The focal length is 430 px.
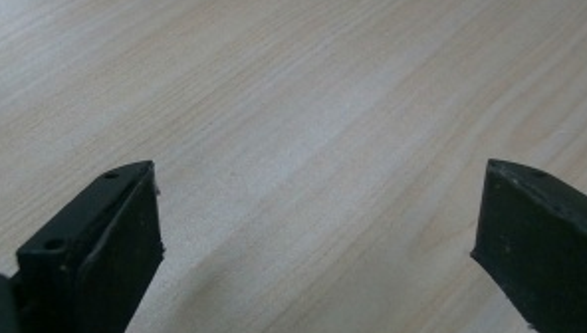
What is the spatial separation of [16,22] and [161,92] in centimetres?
6.9

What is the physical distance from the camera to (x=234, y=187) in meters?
0.133

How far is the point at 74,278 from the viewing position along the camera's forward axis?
0.061m

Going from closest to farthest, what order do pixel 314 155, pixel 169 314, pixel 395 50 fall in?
pixel 169 314, pixel 314 155, pixel 395 50

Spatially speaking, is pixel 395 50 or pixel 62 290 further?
pixel 395 50

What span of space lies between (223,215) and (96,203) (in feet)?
0.188

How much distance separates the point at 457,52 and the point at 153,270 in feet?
0.431

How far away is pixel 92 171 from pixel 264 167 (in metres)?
0.054

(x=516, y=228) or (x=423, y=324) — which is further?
(x=423, y=324)

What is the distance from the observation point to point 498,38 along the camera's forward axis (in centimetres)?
16.5

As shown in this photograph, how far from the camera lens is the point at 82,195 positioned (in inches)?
2.99

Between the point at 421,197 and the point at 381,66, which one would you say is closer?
the point at 421,197

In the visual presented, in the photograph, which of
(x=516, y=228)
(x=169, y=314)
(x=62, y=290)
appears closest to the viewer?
(x=62, y=290)

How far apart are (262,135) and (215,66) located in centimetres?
3.4

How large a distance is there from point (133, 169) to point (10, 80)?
0.097 m

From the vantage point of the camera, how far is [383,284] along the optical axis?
0.121 metres

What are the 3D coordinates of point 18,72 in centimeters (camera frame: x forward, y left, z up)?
(15.0, 9.8, 3.4)

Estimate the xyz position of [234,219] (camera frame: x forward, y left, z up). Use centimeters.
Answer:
(12.8, 1.7, -1.6)

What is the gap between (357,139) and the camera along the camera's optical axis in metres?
0.142

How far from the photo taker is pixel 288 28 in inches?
6.45

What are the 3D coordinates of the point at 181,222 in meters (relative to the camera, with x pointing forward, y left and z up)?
(0.127, 0.033, -0.017)

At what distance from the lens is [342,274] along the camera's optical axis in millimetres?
122

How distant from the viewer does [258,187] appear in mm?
133
